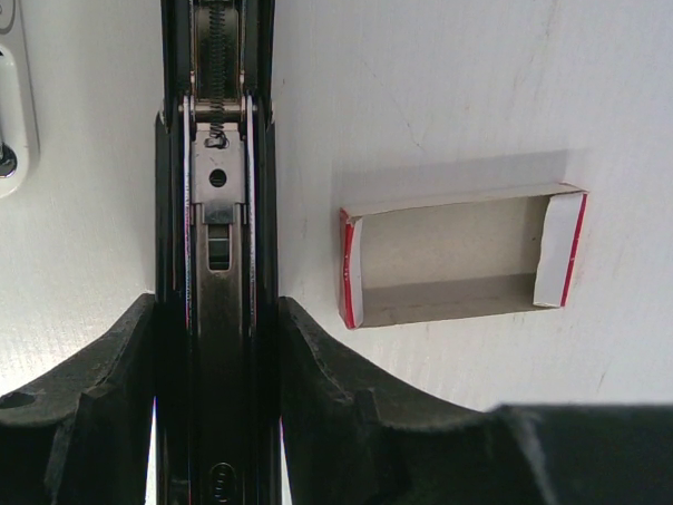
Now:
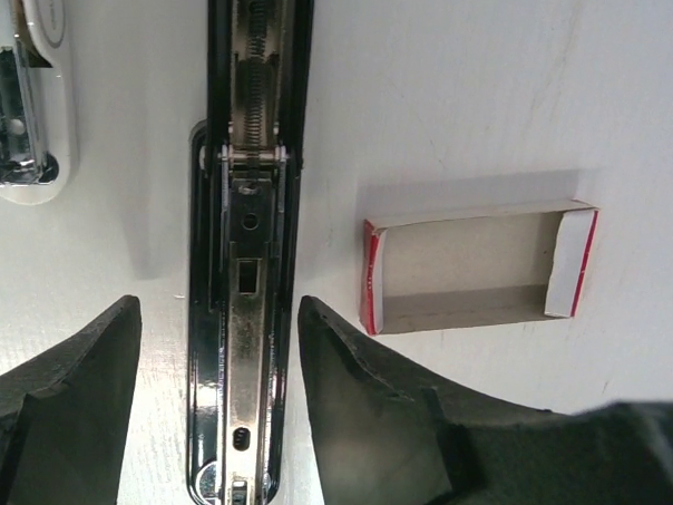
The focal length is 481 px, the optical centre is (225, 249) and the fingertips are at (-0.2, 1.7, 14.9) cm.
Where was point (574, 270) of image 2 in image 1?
[564, 257]
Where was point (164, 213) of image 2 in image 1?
[129, 205]
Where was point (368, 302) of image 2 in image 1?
[346, 295]
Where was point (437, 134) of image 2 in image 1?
[413, 115]
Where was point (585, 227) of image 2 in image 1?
[574, 212]
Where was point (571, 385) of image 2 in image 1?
[565, 378]
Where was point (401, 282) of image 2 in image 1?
[381, 273]
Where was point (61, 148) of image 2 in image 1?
[18, 140]
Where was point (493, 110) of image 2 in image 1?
[472, 89]
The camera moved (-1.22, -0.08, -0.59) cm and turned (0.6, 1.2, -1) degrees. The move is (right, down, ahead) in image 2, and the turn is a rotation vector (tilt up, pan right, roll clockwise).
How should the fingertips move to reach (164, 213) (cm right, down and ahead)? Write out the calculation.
Same point in image 1: (129, 205)
Lens distortion: small
Without the rotation = (129, 205) rotated by (-0.6, -1.2, 1) degrees = (119, 208)
Parallax in x = 119 − 164 = -45 px
Pixels from centre = 119 − 225 = -106 px
Depth = (focal length × move right − pixels from centre × move ahead) / parallax = (481 × (-1.22) − (-106) × (-0.59)) / (-45) = (-586.82 − 62.54) / (-45) = -649.36 / (-45) = 14.4 cm
Right of the camera = (x − centre x) × depth / focal length = (164 − 225) × 14.4 / 481 = -1.8 cm
Down from the camera = (y − centre y) × depth / focal length = (213 − 249) × 14.4 / 481 = -1.1 cm
From the fingertips = (right, down, depth) − fingertips = (-1.8, -1.1, 14.4) − (-0.2, 1.7, 14.9) = (-1.6, -2.8, -0.5) cm
Would the fingertips close on that exact spot? no
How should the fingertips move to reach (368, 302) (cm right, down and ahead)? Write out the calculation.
Same point in image 1: (346, 295)
Lens distortion: small
Without the rotation = (346, 295) rotated by (-0.6, -1.2, 1) degrees = (335, 302)
Parallax in x = 335 − 368 = -33 px
Pixels from centre = 335 − 225 = 110 px
Depth = (focal length × move right − pixels from centre × move ahead) / parallax = (481 × (-1.22) − 110 × (-0.59)) / (-33) = (-586.82 − (-64.9)) / (-33) = -521.92 / (-33) = 15.8 cm
Right of the camera = (x − centre x) × depth / focal length = (368 − 225) × 15.8 / 481 = 4.7 cm
Down from the camera = (y − centre y) × depth / focal length = (302 − 249) × 15.8 / 481 = 1.7 cm
From the fingertips = (right, down, depth) − fingertips = (4.7, 1.7, 15.8) − (-0.2, 1.7, 14.9) = (4.9, 0.0, 0.9) cm
Would the fingertips close on that exact spot? maybe
